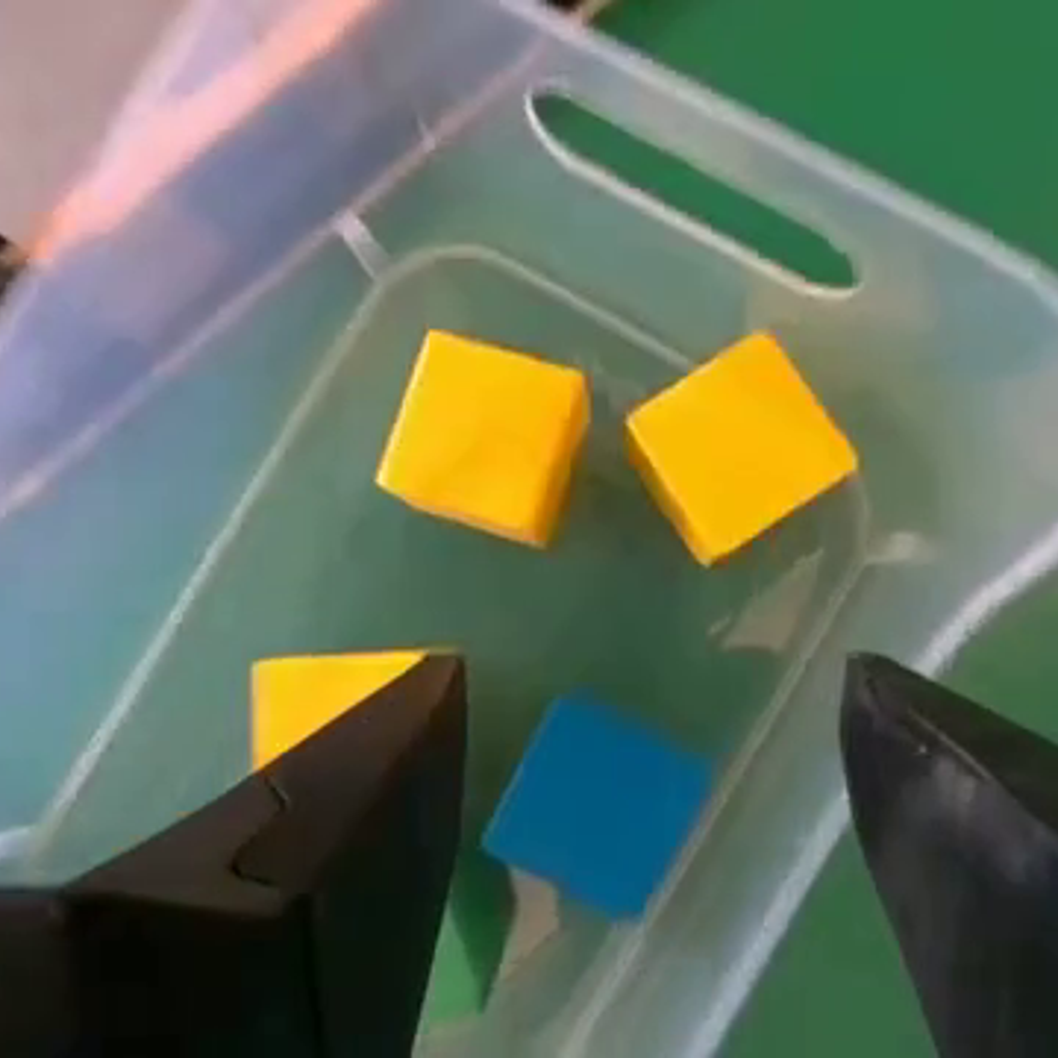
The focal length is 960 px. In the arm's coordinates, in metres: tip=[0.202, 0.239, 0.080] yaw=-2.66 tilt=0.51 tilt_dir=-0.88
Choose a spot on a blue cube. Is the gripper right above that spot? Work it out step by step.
Blue cube: pixel (601, 809)
Spot straight below the gripper: (674, 694)
Error right in the picture ≈ -0.011 m
Error up in the picture ≈ -0.017 m
Picture right, in the arm's axes = (cos(yaw), sin(yaw)) = (cos(-2.66), sin(-2.66)) = (-0.886, -0.463)
Picture up, in the arm's axes = (-sin(yaw), cos(yaw)) = (0.463, -0.886)
Move = error right × picture right + error up × picture up = -0.011 × (-0.886, -0.463) + (-0.017) × (0.463, -0.886) = (0.002, 0.020) m
Target = tip + move = (0.202, 0.239) + (0.002, 0.020) = (0.204, 0.259) m
Distance to move = √(0.002² + 0.020²) = 0.02010 m
Lined up (within 0.02 m)? 0.02010 ≥ 0.02, so no
